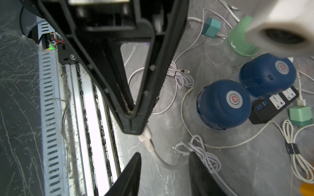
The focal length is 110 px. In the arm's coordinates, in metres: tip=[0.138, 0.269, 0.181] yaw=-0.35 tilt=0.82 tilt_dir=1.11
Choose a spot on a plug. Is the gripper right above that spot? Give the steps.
Plug: pixel (146, 136)
Going straight down, the gripper lands at: (153, 145)
Gap right in the image ≈ -0.014 m
Gap up in the image ≈ 0.016 m
Image right, in the arm's axes = (cos(yaw), sin(yaw)) = (cos(-0.35), sin(-0.35)) = (0.939, -0.343)
Image up, in the arm's axes = (-sin(yaw), cos(yaw)) = (0.343, 0.939)
Move = gap right × image right + gap up × image up = -0.014 × (0.939, -0.343) + 0.016 × (0.343, 0.939) = (-0.008, 0.020) m
Goal = tip + move = (0.138, 0.269) + (-0.008, 0.020) = (0.130, 0.289) m
Length of the move = √((-0.008)² + 0.020²) = 0.022 m
Lined up (within 0.02 m)? 0.022 ≥ 0.02, so no
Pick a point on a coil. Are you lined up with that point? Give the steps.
Coil: pixel (201, 151)
Going straight down, the gripper lands at: (153, 145)
Gap right in the image ≈ 0.115 m
Gap up in the image ≈ -0.012 m
Image right, in the arm's axes = (cos(yaw), sin(yaw)) = (cos(-0.35), sin(-0.35)) = (0.939, -0.343)
Image up, in the arm's axes = (-sin(yaw), cos(yaw)) = (0.343, 0.939)
Move = gap right × image right + gap up × image up = 0.115 × (0.939, -0.343) + (-0.012) × (0.343, 0.939) = (0.104, -0.051) m
Goal = tip + move = (0.138, 0.269) + (0.104, -0.051) = (0.242, 0.218) m
Length of the move = √(0.104² + (-0.051)²) = 0.116 m
Lined up (within 0.02 m)? 0.116 ≥ 0.02, so no
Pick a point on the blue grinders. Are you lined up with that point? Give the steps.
Blue grinders: pixel (224, 104)
Going straight down, the gripper lands at: (153, 145)
Gap right in the image ≈ 0.109 m
Gap up in the image ≈ 0.064 m
Image right, in the arm's axes = (cos(yaw), sin(yaw)) = (cos(-0.35), sin(-0.35)) = (0.939, -0.343)
Image up, in the arm's axes = (-sin(yaw), cos(yaw)) = (0.343, 0.939)
Move = gap right × image right + gap up × image up = 0.109 × (0.939, -0.343) + 0.064 × (0.343, 0.939) = (0.124, 0.023) m
Goal = tip + move = (0.138, 0.269) + (0.124, 0.023) = (0.262, 0.292) m
Length of the move = √(0.124² + 0.023²) = 0.126 m
Lined up (within 0.02 m)? 0.126 ≥ 0.02, so no
